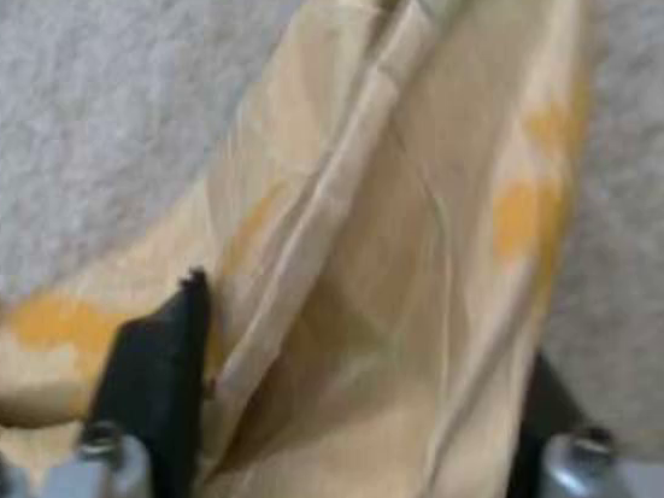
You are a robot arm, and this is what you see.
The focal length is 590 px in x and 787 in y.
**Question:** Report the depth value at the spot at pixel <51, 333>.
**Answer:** approximately 125 mm

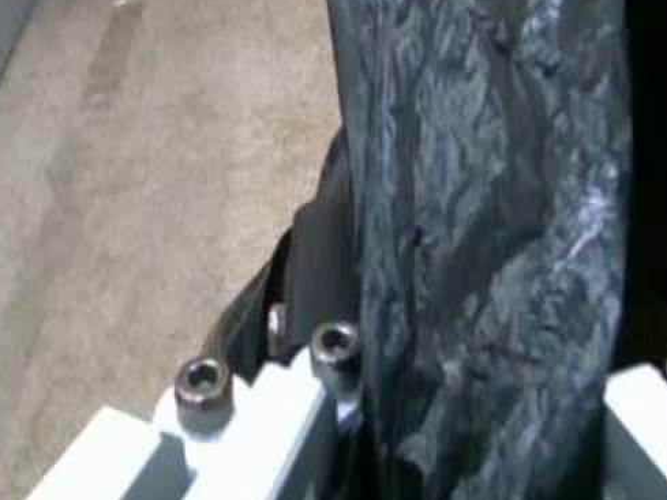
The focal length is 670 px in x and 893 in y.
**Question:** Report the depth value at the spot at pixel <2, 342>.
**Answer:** approximately 597 mm

